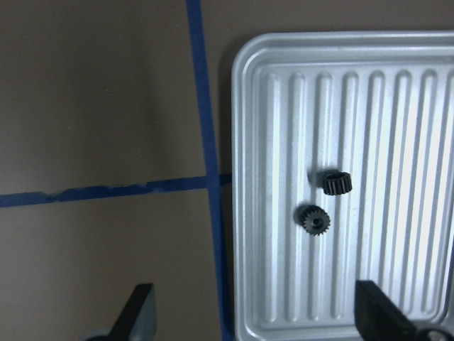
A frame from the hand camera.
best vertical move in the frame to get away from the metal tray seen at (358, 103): down
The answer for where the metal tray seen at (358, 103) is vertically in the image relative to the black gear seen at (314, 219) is up.
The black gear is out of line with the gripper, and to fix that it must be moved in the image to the left.
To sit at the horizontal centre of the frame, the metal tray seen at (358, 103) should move left.
